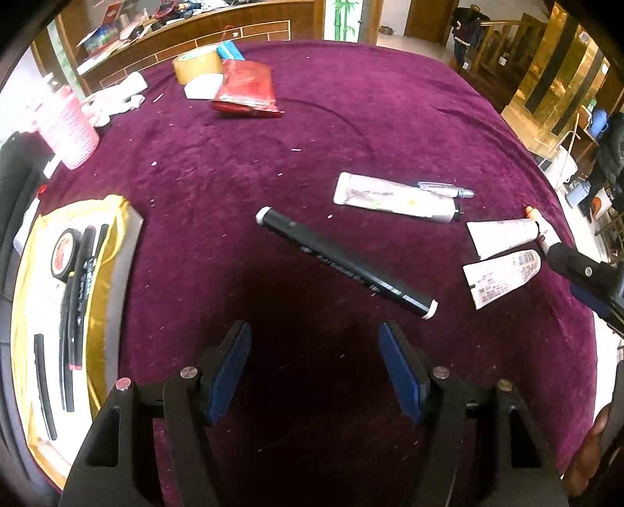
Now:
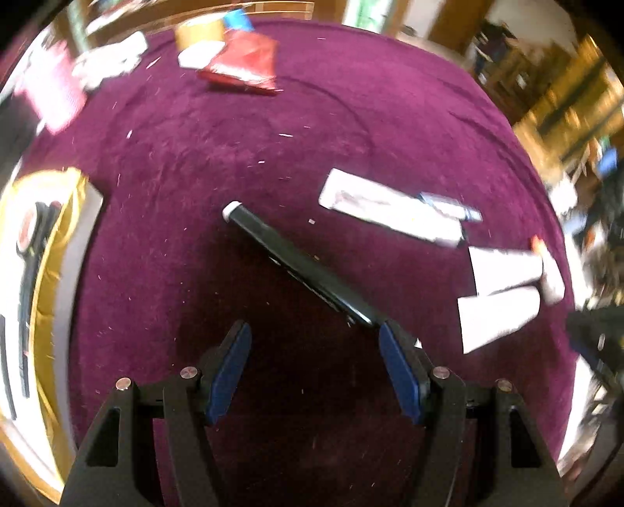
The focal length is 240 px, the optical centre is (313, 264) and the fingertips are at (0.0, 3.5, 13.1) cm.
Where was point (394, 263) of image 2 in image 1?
[403, 242]
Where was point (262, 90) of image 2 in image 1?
[268, 113]
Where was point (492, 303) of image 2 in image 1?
[495, 265]
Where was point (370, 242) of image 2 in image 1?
[381, 227]
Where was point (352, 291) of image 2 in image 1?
[372, 266]
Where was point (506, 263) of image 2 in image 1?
[503, 229]
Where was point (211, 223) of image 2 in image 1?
[247, 228]
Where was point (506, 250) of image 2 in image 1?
[502, 221]
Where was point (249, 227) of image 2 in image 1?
[281, 225]
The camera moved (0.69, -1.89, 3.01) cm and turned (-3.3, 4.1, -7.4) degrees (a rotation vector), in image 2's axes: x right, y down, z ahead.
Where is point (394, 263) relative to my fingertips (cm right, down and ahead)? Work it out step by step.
Match in image 1: (403, 242)
Lens distortion: small
With the camera's turn undone = (403, 242) rotated by (3.3, -4.1, 7.4) degrees = (387, 239)
Disparity in y = 239 − 263 = -24 px
Pixels from centre = 239 − 264 = -25 px
Depth = (focal length × move down − pixels from centre × move ahead) ÷ disparity = (240 × (-1.89) − (-25) × 3.01) ÷ (-24) = (-453.6 − (-75.25)) ÷ (-24) = -378.35 ÷ (-24) = 15.8 cm
Right of the camera ≈ 5.5 cm
Down from the camera ≈ 0.0 cm
Offset = (right, down, depth) − fingertips = (5.5, 0.0, 15.8) − (0.0, 3.5, 13.1) = (5.5, -3.5, 2.7) cm
Between the fingers? no
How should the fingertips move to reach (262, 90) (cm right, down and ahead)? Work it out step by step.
Match in image 1: (268, 113)
Lens distortion: too large to triangulate
Estimated depth ≈ 19.1 cm
Right of the camera ≈ -5.1 cm
Down from the camera ≈ -17.4 cm
Offset = (right, down, depth) − fingertips = (-5.1, -17.4, 19.1) − (0.0, 3.5, 13.1) = (-5.1, -20.9, 6.0) cm
Between the fingers? no
